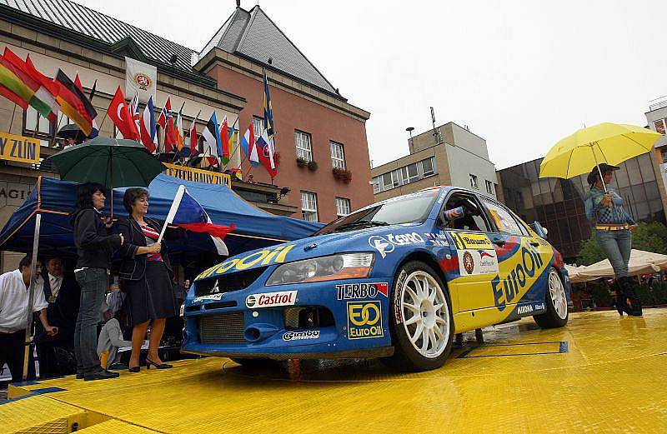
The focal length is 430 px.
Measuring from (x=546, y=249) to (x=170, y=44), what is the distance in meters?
21.4

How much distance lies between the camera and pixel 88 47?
43.4 feet

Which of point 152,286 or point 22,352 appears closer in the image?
point 152,286

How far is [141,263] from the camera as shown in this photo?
4125 millimetres

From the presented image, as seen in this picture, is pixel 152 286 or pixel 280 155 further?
pixel 280 155

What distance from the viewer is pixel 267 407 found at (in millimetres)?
2062

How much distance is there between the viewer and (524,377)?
2207mm

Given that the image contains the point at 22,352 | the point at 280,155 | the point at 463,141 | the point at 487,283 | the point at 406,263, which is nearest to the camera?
the point at 406,263

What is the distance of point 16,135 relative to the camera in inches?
421

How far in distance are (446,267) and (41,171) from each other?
443 inches

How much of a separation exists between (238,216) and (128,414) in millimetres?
4402

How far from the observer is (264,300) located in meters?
2.66

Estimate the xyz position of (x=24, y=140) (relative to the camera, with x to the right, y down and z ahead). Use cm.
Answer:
(-766, -190, 1067)

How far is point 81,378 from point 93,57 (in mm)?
12723

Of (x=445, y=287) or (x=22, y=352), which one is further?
(x=22, y=352)

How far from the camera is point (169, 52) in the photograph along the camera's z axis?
19422 millimetres

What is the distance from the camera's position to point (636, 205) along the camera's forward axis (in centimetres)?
4231

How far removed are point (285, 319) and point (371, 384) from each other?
636 mm

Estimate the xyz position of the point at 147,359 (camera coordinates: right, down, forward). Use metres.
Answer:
(-1.85, 1.42, 4.28)

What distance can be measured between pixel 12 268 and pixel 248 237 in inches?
295

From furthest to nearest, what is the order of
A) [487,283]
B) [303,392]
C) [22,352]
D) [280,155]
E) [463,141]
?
[463,141] > [280,155] > [22,352] > [487,283] > [303,392]

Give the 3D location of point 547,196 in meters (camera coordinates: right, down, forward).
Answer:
(23.03, -2.24, 46.31)

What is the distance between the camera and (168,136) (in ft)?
42.0
